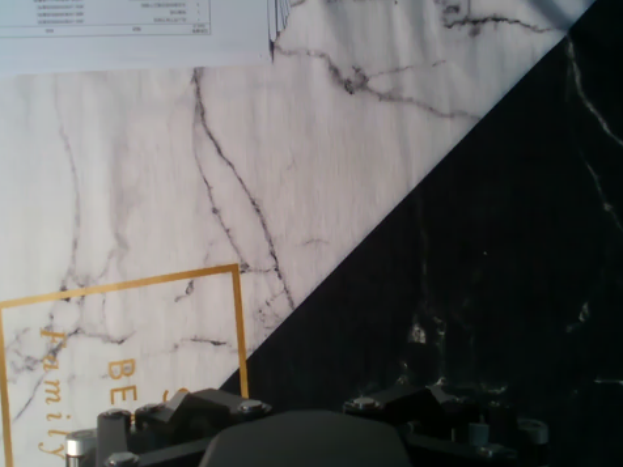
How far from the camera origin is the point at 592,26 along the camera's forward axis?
1.382 feet

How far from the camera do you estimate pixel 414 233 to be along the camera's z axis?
42.3cm

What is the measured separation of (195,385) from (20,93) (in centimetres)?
24.0

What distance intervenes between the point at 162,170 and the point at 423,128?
7.41 inches

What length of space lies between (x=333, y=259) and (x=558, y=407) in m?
0.193

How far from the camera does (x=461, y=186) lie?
1.386 feet

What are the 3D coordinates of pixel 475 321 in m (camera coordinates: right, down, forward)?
(0.118, 0.063, 0.423)

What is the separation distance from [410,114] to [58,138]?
250 mm

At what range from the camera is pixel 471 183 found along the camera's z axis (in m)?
0.422

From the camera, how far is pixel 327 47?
0.421 metres

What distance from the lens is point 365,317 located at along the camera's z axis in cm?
42.3

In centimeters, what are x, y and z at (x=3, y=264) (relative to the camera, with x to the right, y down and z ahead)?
(-21.6, 2.2, 42.1)

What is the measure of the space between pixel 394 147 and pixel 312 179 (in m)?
0.064

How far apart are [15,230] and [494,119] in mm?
348

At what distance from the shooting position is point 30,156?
42.0cm

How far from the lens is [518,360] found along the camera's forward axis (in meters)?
0.424

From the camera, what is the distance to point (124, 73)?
420mm

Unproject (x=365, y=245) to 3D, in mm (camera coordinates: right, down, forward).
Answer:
(39, 8, 423)
